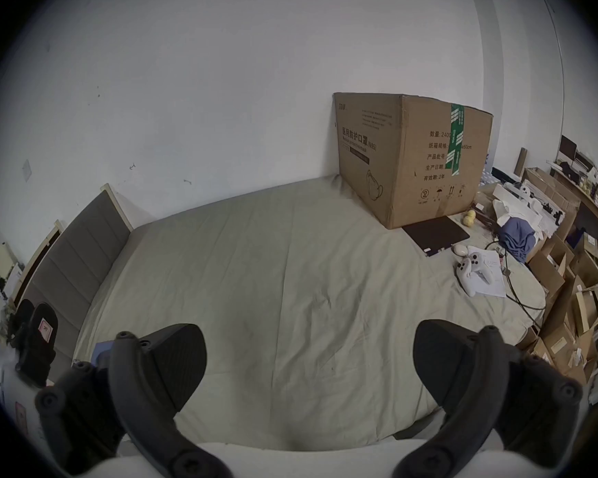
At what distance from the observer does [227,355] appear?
0.435 m

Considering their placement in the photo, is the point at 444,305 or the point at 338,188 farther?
the point at 338,188

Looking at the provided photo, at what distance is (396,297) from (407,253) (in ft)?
0.615

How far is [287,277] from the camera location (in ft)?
1.993

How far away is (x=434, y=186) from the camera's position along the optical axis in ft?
2.008

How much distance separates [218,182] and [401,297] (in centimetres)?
109.6

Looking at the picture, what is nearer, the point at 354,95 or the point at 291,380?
the point at 291,380

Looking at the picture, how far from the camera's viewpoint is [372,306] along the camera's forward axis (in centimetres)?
48.8

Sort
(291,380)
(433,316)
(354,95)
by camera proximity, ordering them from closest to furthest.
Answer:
1. (291,380)
2. (433,316)
3. (354,95)

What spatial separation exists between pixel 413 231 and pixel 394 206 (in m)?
0.140

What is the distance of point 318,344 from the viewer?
43.5 centimetres

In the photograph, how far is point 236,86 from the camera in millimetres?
763

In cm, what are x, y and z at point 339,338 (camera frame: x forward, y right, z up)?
(43.8, 9.7, -24.8)

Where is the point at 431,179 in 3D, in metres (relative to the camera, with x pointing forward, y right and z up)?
(0.590, 0.486, 0.219)

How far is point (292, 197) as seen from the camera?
100.3 cm

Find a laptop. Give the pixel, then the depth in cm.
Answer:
(435,236), 64.6 cm

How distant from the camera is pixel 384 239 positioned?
67.7 centimetres

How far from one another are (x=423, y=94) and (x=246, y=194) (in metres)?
1.354
